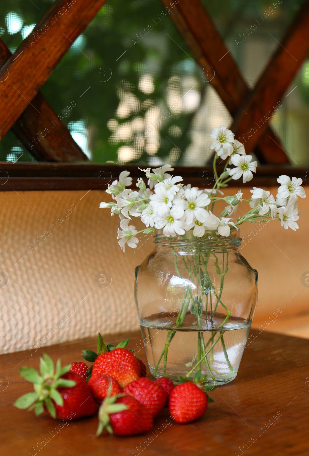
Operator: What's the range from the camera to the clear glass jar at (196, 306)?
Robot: 51.0 centimetres
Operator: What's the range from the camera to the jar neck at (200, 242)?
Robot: 50.7 centimetres
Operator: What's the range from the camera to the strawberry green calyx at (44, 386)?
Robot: 43.2 centimetres
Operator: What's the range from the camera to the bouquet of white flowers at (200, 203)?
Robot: 46.8 centimetres
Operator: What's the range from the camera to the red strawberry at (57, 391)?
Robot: 43.2 centimetres
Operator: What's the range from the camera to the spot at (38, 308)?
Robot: 66.6 centimetres
